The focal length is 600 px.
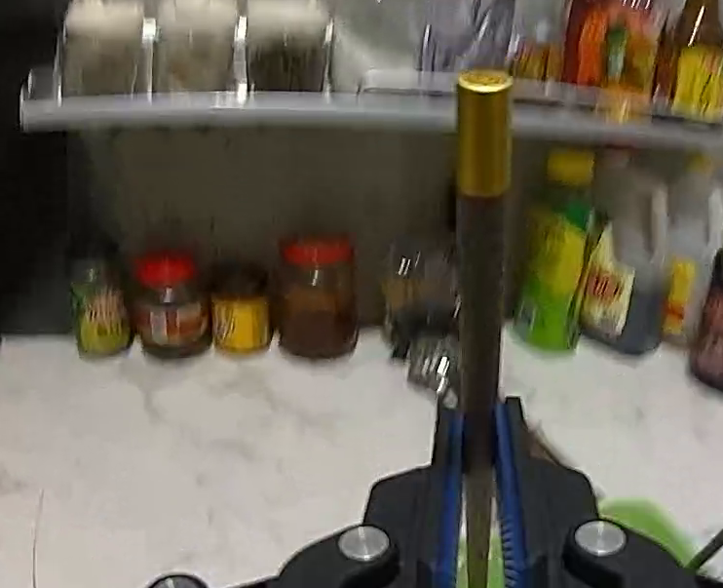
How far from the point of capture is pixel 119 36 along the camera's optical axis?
49.5 centimetres

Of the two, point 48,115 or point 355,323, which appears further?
point 355,323

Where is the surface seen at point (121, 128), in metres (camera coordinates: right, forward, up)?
(-0.274, 0.616, 0.179)

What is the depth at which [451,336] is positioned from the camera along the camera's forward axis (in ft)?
2.258

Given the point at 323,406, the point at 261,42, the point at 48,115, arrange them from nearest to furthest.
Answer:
the point at 48,115 < the point at 261,42 < the point at 323,406

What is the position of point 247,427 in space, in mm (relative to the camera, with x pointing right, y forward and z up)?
(-110, 551, -124)

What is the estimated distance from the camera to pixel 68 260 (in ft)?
2.044

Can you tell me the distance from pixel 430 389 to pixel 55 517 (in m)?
0.388

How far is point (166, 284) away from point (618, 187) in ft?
1.747

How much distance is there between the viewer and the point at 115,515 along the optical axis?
16.82 inches

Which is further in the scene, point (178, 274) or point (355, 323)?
point (355, 323)

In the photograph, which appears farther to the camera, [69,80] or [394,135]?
[394,135]

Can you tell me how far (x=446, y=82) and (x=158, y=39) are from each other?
0.924 feet

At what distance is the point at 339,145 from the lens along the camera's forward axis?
66.3 cm

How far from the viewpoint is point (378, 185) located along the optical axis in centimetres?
68.6

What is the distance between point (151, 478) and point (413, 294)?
34.8 cm

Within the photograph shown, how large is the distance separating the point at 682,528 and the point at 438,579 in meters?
0.445

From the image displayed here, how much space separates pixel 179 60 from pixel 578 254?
480mm

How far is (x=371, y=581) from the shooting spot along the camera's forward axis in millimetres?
74

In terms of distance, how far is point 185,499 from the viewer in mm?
453

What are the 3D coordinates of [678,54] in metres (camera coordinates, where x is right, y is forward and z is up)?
(0.354, 0.578, 0.279)

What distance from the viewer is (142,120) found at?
1.631 feet

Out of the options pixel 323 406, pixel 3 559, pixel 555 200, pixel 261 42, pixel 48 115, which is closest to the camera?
pixel 3 559
